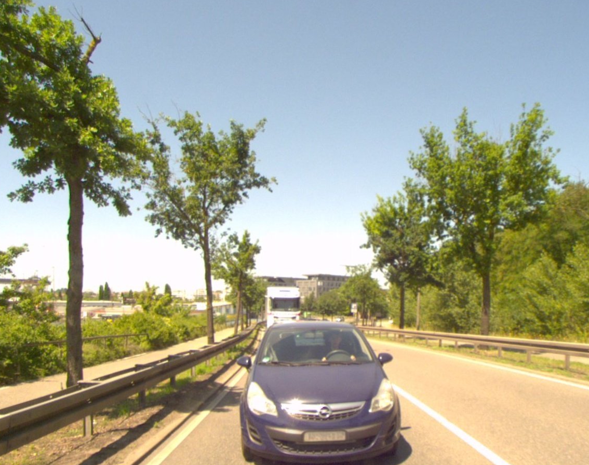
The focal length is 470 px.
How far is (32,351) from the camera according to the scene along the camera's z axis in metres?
11.4

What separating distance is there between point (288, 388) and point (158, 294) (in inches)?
1438

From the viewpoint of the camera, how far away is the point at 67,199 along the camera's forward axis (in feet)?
22.6

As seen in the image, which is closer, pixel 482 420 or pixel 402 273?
pixel 482 420

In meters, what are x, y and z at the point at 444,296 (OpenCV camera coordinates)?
(11.71, 5.00, 35.88)

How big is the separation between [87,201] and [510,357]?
1490 cm

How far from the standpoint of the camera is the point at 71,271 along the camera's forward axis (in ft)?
22.3

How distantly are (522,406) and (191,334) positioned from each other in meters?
25.6

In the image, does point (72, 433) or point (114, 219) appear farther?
point (114, 219)

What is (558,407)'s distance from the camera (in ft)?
24.7

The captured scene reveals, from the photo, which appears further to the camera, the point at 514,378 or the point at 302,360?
the point at 514,378

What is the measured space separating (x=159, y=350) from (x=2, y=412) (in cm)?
1385

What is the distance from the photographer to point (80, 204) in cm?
716

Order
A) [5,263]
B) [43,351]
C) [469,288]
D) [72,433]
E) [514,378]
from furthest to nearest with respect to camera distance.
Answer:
[469,288]
[5,263]
[43,351]
[514,378]
[72,433]

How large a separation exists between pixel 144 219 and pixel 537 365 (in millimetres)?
14426

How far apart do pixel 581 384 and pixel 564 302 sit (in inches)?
747

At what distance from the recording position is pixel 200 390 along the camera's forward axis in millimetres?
9690

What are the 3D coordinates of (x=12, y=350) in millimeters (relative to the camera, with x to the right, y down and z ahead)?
(-6126, 2596, 10253)

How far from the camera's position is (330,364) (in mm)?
5849

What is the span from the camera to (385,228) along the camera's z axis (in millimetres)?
30468

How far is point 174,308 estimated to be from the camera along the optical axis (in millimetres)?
39149

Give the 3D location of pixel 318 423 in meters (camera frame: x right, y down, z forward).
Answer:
(0.24, 1.82, 4.26)

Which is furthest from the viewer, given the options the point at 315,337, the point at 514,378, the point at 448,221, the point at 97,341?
the point at 448,221
